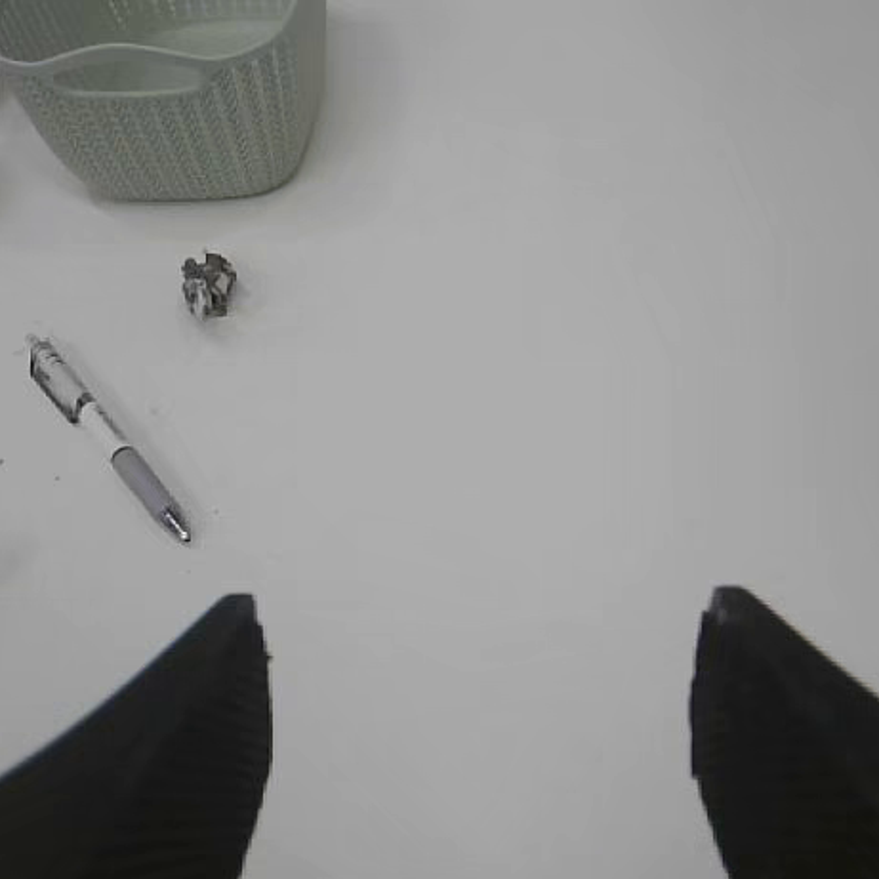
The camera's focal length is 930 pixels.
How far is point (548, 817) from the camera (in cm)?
31.8
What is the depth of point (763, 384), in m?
0.425
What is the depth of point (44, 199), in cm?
52.4
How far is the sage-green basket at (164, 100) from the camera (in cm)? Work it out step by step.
Actual size ≈ 14.7 cm
Edges: (21, 100), (319, 100)
Size in pixels = 319 - 21 = 298 px
Depth = focal length · actual size / size in pixels = 930 · 14.7 / 298 = 45.9 cm
